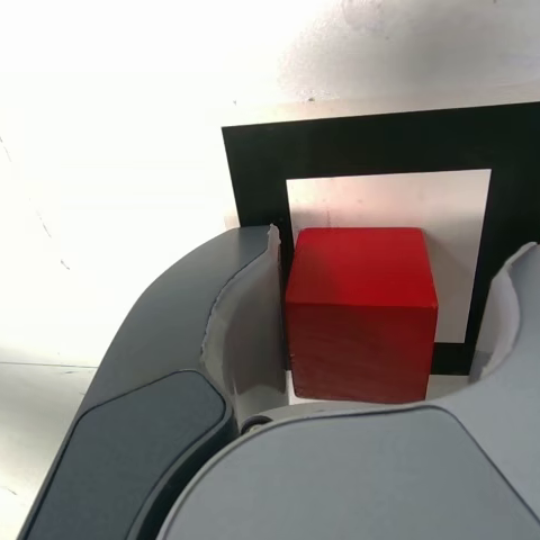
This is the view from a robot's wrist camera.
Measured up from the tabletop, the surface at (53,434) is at 0.0 in.
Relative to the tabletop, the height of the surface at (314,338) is 1.6 in.
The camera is 5.1 in above the tabletop.
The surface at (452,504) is 4.0 in above the tabletop.
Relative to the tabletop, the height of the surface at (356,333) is 1.6 in.
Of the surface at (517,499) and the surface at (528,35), the surface at (528,35) is lower.
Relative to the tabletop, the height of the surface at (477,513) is 4.0 in.
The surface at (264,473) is 3.9 in above the tabletop.
